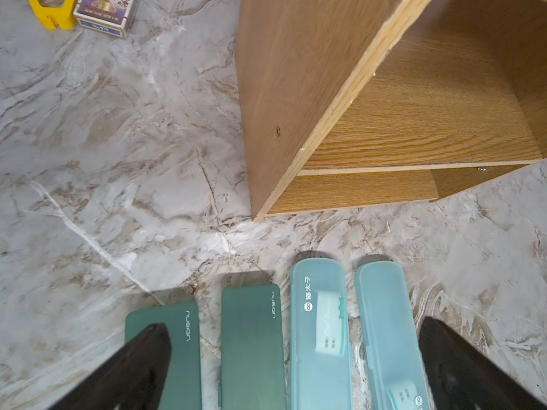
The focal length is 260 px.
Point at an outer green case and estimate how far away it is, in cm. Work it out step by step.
Location: (254, 381)
Endpoints: (221, 346), (283, 346)
Span in the image = 283 - 221 = 62 px
Physical span ≈ 6.7 cm
Distance from the camera = focal length × physical span / span in the image = 260 × 6.7 / 62 = 28.1 cm
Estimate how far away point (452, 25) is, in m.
0.318
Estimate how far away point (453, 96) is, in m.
0.281
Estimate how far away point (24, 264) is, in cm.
27.0
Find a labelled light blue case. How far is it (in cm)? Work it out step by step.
Location: (321, 347)
Endpoints: (291, 334), (348, 334)
Span in the image = 348 - 291 = 57 px
Physical span ≈ 7.3 cm
Distance from the camera = focal length × physical span / span in the image = 260 × 7.3 / 57 = 33.3 cm
